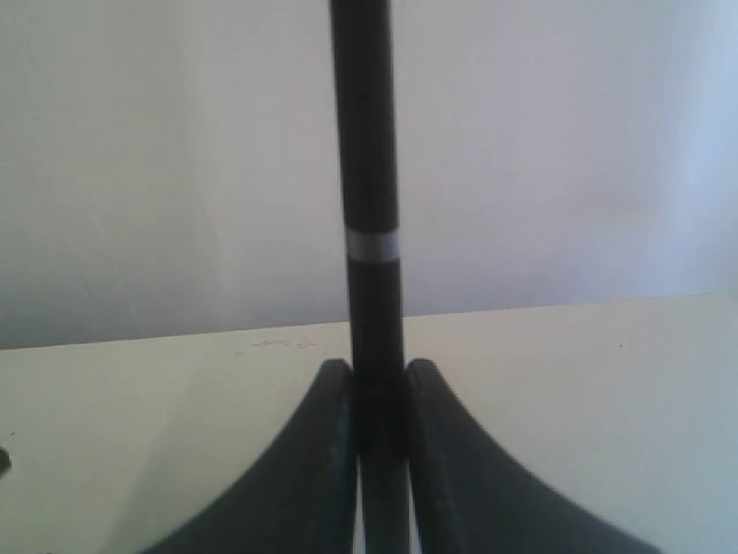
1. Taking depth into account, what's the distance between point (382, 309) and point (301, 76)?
52.4 cm
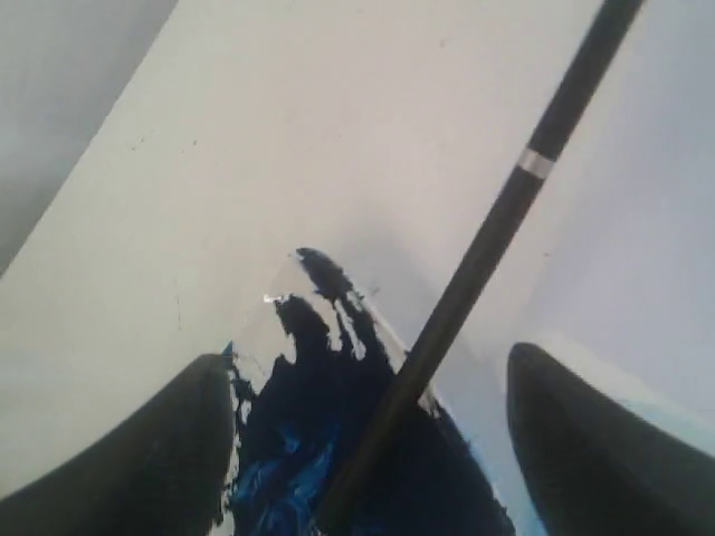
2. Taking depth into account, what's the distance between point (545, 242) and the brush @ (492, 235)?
2.1 cm
